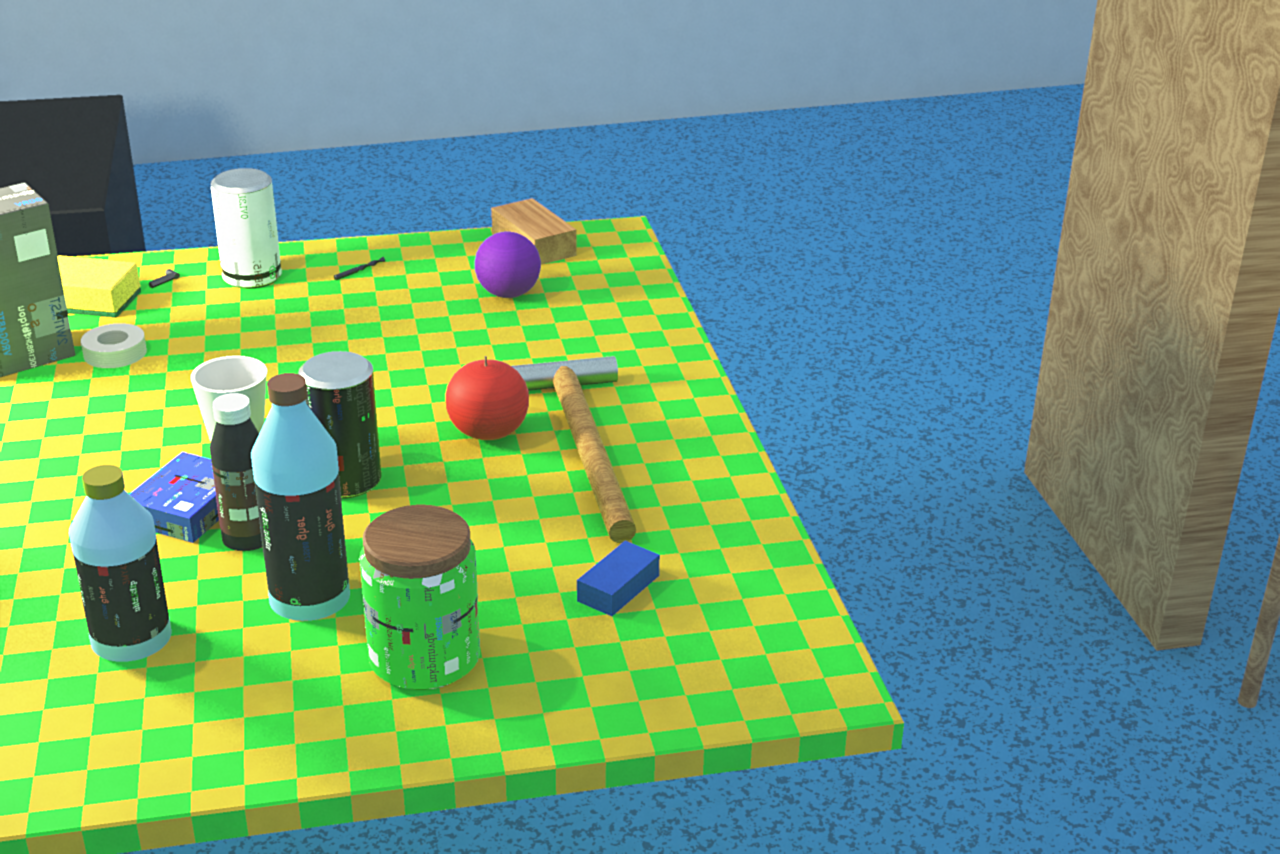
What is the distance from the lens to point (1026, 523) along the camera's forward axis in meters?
2.986

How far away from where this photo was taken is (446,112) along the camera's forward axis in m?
4.493

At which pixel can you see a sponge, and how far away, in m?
[98,285], 1.829 m

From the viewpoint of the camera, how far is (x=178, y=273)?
192.6 cm

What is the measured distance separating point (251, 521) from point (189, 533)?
0.204 ft

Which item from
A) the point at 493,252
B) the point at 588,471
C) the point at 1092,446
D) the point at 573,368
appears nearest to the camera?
the point at 588,471

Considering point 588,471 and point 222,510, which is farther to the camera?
point 588,471

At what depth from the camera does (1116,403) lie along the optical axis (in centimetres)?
273.3

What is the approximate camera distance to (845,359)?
349.6 centimetres

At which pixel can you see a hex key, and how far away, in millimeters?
(164, 278), 1915 millimeters

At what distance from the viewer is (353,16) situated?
4.298m

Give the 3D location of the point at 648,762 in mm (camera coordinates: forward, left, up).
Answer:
(1260, -6, -251)

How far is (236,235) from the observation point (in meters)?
1.871

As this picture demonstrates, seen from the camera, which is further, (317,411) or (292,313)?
(292,313)

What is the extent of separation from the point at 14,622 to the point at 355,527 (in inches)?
11.62

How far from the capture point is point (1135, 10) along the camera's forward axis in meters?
2.551

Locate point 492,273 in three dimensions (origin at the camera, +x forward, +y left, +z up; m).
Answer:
(1.854, 0.162, 0.169)

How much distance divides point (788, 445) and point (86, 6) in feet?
7.054

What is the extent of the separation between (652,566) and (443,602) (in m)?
0.226
